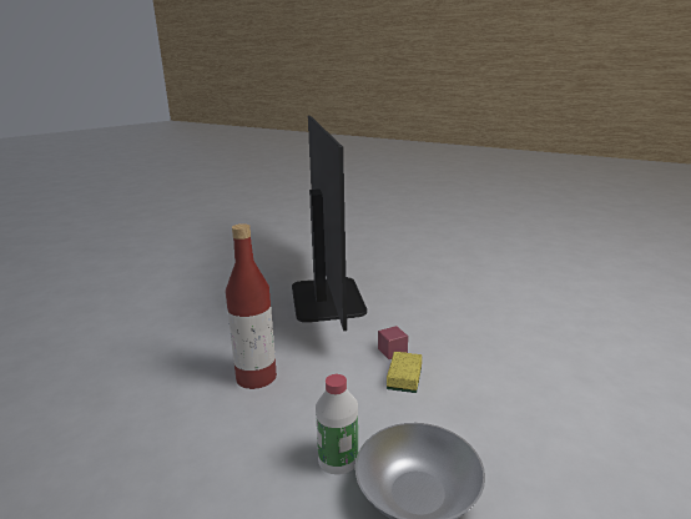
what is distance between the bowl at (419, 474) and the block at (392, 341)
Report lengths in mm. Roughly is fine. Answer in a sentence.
I get 304 millimeters.
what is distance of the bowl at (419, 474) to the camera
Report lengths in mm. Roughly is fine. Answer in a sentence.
It's roughly 693 millimeters from the lens.
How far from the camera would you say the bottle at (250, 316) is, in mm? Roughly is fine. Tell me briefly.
Roughly 843 millimeters from the viewpoint.
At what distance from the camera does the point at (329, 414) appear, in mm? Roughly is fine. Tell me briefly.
Somewhere near 670 millimeters.
